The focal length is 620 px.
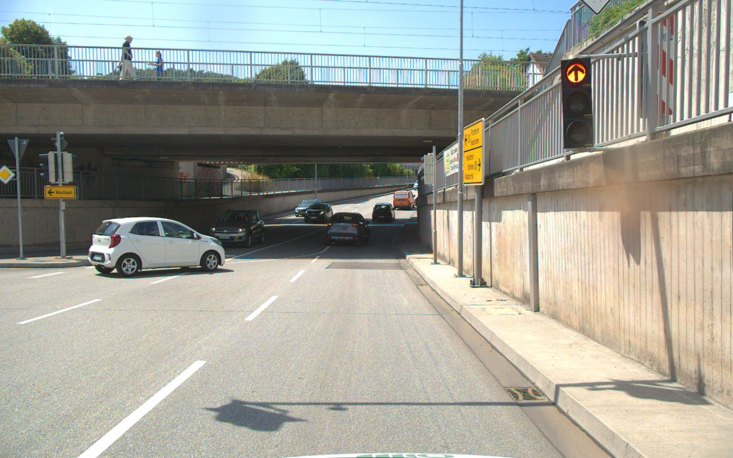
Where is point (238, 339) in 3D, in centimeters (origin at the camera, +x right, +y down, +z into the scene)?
(-175, 142, 806)

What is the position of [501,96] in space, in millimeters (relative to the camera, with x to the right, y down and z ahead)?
(5482, -5239, 26236)

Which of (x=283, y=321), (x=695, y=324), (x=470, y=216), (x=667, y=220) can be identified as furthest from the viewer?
(x=470, y=216)

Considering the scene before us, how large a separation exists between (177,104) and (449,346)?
21.3 meters

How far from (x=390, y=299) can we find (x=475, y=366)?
5.71m

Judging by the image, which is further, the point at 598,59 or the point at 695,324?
the point at 598,59

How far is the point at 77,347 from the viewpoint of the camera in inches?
295

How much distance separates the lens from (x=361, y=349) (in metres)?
7.57

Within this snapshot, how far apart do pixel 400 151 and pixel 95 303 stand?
95.6 feet

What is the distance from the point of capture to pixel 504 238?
1208 cm

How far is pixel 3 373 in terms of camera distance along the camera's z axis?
20.3 feet

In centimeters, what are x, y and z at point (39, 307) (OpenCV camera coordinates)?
(-581, 137, 1074)

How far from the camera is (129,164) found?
4075 centimetres

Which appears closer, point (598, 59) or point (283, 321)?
point (598, 59)

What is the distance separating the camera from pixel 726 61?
4.80 m

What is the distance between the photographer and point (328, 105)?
26.9 metres

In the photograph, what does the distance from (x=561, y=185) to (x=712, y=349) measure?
3402 mm

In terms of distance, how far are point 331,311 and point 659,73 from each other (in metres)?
6.38

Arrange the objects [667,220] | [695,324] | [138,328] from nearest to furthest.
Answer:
[695,324]
[667,220]
[138,328]

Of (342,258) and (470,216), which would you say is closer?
(470,216)

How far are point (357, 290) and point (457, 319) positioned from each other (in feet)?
14.5

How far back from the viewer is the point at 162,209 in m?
35.8

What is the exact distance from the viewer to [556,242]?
347 inches
